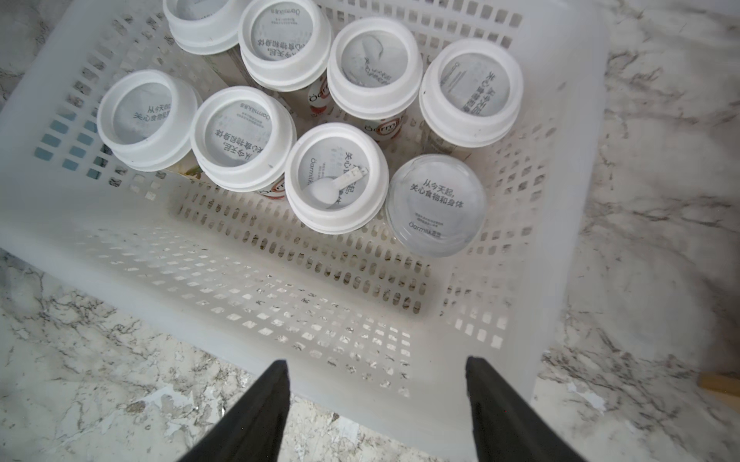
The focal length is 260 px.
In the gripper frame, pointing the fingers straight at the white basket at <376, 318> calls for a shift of 0.2 centimetres right and 7.4 centimetres down.
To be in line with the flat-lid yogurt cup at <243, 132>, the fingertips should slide 9.1 centimetres left.
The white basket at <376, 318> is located 12.7 centimetres from the end effector's fingertips.
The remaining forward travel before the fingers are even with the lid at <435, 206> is 11.3 centimetres.
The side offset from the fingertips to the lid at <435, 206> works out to 4.5 centimetres right.
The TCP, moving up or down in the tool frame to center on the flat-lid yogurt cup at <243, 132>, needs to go 6.4 centimetres up.
